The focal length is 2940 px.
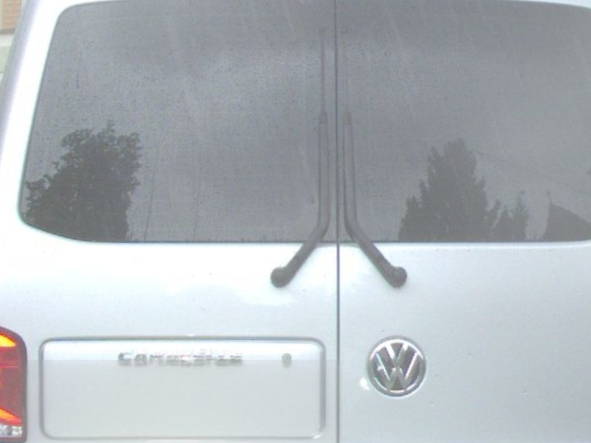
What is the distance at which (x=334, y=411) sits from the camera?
21.5 ft

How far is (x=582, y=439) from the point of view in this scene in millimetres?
6701

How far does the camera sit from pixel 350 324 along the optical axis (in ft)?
21.9

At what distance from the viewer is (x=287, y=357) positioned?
6771 millimetres
